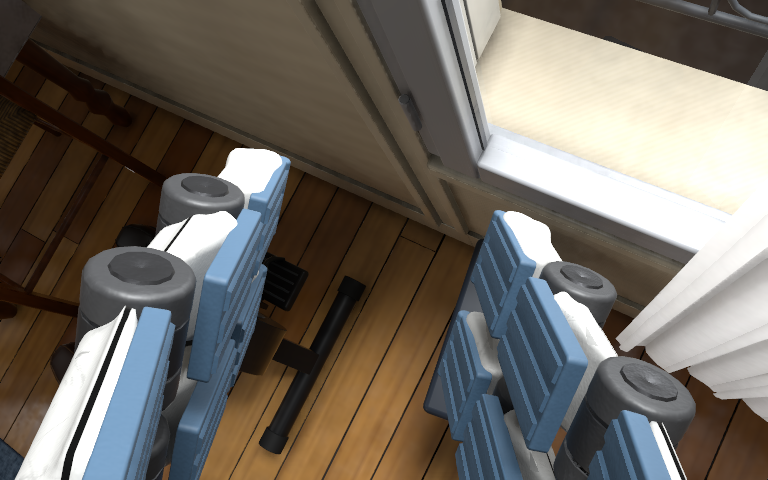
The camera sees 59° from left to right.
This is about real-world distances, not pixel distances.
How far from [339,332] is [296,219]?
31.2cm

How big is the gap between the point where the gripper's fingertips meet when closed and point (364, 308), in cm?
143.3

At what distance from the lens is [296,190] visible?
169.6cm

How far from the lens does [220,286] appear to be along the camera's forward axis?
99mm

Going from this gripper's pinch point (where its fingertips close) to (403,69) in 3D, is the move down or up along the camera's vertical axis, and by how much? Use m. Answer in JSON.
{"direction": "up", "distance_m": 0.185}

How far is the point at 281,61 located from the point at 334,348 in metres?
0.78

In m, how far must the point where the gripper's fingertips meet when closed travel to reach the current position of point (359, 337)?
1.43

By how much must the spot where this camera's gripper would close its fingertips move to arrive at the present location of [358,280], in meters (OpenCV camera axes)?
(-0.056, 0.079, 1.446)

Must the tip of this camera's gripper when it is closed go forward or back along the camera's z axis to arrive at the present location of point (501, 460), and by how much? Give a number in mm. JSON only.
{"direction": "back", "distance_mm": 26}

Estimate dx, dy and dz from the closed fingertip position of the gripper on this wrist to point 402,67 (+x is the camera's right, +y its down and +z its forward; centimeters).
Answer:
(2.2, -18.6, 52.4)

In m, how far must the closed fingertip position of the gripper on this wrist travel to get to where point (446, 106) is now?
0.59

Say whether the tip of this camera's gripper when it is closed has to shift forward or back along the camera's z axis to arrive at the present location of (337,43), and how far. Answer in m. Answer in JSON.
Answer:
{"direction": "forward", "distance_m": 0.616}

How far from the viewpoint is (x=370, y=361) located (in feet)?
5.05

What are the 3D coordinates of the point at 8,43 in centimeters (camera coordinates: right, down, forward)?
(-75.0, -39.3, 136.0)

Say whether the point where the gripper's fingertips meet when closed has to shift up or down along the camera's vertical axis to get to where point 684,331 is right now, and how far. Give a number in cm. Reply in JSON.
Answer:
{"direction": "down", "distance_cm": 7.9}

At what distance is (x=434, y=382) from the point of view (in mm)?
1084

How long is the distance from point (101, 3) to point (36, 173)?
920 mm

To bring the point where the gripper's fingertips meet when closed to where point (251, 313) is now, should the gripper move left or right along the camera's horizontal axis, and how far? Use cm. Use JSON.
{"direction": "left", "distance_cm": 2.5}

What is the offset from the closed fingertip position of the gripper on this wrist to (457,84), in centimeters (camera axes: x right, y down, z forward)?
(7.7, -17.1, 53.1)

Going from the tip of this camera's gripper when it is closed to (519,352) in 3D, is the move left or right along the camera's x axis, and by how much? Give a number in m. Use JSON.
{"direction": "right", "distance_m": 0.028}
